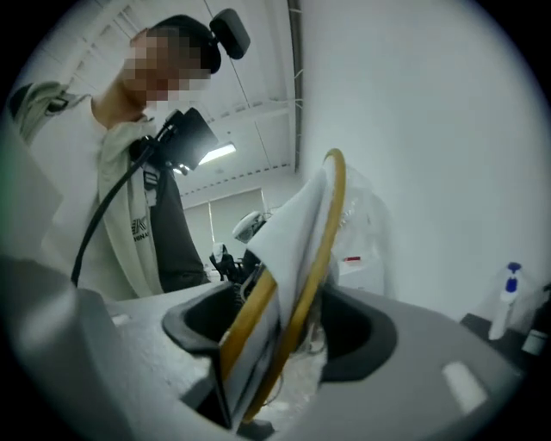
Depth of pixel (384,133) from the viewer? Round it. Somewhere near 0.4 m.
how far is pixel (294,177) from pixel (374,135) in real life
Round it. Around 2.8 m, point to point.
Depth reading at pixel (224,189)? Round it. Pixel (224,189) sits about 3.6 m away.
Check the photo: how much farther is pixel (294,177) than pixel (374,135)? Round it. Depth difference is 2.7 m.
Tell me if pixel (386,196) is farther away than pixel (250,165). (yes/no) No.
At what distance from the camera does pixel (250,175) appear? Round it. It's about 3.4 m away.
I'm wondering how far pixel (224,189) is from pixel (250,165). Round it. Around 1.2 m, point to point.
